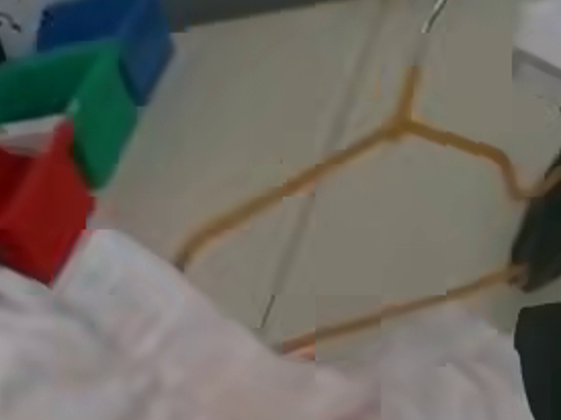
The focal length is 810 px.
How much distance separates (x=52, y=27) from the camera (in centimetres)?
89.8

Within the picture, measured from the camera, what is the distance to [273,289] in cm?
51.1

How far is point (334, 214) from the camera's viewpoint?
551 millimetres

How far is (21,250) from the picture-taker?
2.011ft

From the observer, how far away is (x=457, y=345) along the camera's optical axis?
15.84 inches

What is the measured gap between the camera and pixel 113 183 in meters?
0.701

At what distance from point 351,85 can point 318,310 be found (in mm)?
252

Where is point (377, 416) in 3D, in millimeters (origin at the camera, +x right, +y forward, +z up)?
(44, 375, -95)

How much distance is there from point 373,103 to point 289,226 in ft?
0.461

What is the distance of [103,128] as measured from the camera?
2.394 ft

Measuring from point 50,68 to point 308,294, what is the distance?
0.438 metres

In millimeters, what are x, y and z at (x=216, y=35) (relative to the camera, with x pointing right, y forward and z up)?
(-68, 849, 180)

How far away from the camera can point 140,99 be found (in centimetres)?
79.1

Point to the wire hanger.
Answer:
(390, 148)
